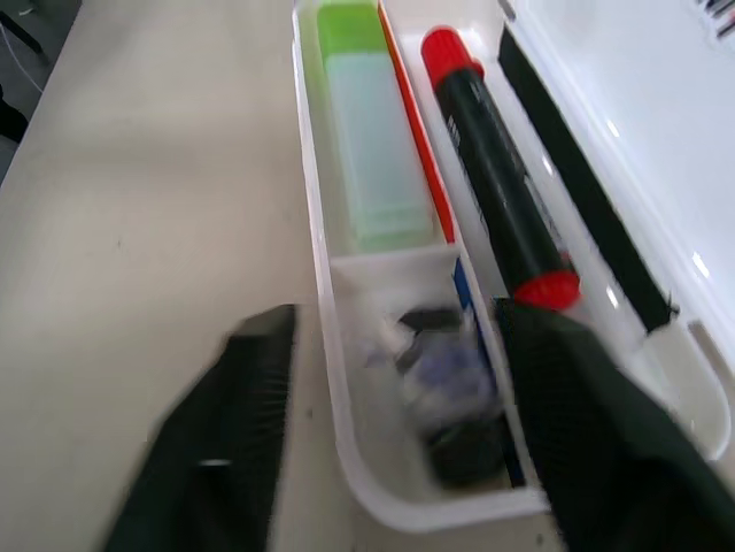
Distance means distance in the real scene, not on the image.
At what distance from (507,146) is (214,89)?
12.6cm

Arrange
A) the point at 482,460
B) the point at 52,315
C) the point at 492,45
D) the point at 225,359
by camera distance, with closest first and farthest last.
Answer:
1. the point at 225,359
2. the point at 482,460
3. the point at 52,315
4. the point at 492,45

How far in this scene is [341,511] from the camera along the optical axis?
0.337 ft

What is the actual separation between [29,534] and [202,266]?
8.2 centimetres

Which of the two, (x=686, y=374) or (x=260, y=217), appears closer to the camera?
(x=686, y=374)

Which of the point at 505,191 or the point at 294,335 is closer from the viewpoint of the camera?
the point at 294,335

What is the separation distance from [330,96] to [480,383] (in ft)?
0.394

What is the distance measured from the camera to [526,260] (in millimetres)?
128

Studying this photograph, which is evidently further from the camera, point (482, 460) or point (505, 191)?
point (505, 191)

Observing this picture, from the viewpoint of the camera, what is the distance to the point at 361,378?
125 mm

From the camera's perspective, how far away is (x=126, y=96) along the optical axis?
0.632ft

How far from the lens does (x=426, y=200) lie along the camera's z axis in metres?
0.145

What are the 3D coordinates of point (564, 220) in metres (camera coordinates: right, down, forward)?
(0.068, -0.019, 0.152)

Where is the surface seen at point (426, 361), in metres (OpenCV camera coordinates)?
(0.017, 0.023, 0.121)

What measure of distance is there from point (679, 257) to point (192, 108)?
0.613 ft

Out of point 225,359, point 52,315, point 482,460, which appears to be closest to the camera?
point 225,359

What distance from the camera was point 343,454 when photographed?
10.6 centimetres

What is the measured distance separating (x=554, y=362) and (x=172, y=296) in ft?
0.374

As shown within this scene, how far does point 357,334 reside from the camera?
133 millimetres

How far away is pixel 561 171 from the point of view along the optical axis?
15.9cm

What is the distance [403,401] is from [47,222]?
0.447 ft

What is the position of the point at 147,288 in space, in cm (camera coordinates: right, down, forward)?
(-6.9, 0.4, 14.5)

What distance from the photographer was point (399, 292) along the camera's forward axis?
5.55 inches
